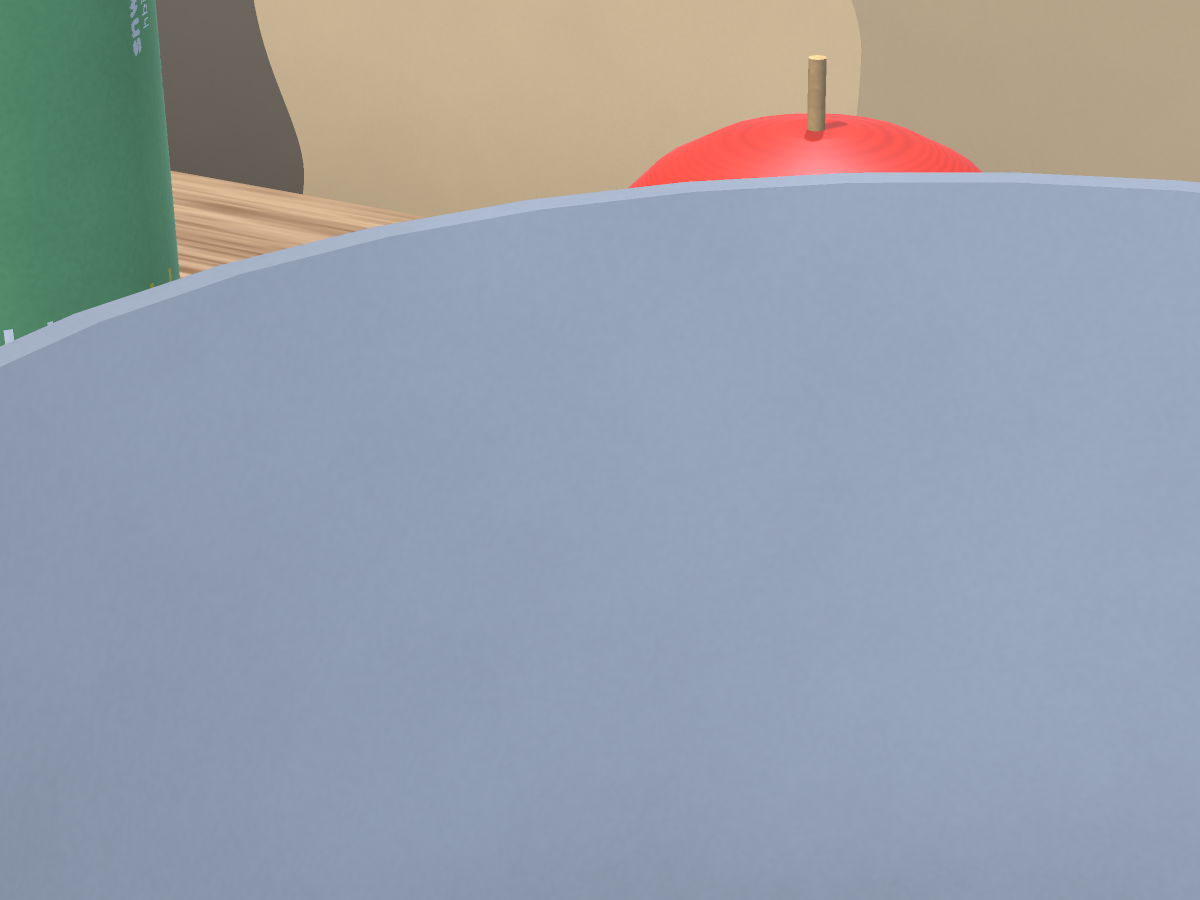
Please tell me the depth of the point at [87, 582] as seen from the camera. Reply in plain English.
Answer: It's roughly 0.194 metres from the lens.
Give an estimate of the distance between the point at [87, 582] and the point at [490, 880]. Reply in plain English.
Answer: The distance is about 0.060 metres.
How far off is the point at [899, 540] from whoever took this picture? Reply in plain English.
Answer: Maybe 0.233 metres.
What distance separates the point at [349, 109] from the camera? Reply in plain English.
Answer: Depth: 0.516 metres.
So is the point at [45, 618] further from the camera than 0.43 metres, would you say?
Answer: No.
